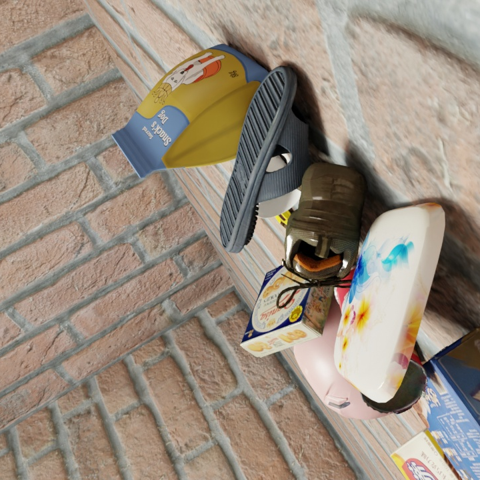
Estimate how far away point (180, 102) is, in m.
0.770
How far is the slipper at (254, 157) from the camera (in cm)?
76.6
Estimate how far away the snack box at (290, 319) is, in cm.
91.8
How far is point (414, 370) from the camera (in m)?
0.671
